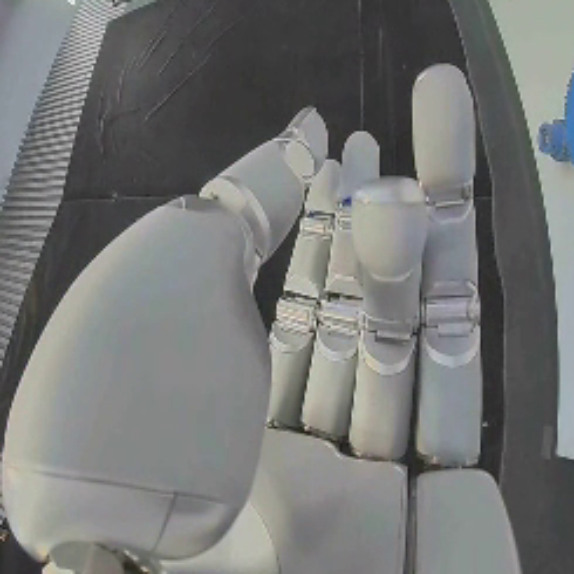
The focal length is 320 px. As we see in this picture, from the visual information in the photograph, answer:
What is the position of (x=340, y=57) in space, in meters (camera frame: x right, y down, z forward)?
(0.168, -0.517, 0.808)

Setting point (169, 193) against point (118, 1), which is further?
point (118, 1)

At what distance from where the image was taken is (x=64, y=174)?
3.218ft

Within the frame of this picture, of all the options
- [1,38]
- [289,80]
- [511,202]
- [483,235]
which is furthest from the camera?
[1,38]

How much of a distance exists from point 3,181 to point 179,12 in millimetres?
1029

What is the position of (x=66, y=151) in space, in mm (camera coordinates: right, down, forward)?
(-861, -418, 1002)

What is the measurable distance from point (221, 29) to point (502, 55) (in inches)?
39.04

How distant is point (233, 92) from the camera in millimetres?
868

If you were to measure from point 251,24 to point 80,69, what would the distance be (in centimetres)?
85.7

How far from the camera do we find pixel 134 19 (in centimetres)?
107.3

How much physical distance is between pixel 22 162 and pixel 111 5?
773 mm

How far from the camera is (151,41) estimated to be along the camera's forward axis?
3.317 feet

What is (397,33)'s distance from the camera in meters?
0.782

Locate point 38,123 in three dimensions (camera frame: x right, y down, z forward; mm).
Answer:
(-1149, -598, 1100)

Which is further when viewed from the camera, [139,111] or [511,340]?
[139,111]

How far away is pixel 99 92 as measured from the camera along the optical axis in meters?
1.027

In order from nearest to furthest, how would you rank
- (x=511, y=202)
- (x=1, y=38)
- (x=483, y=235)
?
(x=511, y=202) → (x=483, y=235) → (x=1, y=38)

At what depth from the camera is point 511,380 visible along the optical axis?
244 mm

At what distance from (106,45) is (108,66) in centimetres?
14.5

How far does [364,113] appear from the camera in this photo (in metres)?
0.762

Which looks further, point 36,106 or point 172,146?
point 36,106

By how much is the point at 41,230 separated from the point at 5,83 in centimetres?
112.5

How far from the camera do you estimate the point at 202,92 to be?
0.895 meters
